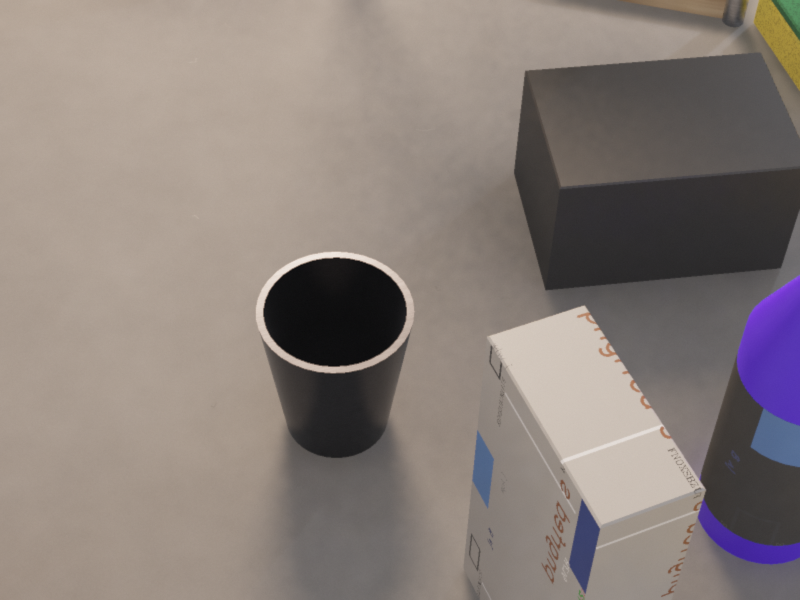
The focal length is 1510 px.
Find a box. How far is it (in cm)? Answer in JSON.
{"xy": [656, 170], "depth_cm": 70.2}
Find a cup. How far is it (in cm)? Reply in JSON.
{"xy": [335, 331], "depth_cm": 68.7}
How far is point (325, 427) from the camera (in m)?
0.657
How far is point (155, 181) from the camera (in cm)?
79.3
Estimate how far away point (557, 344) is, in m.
0.524
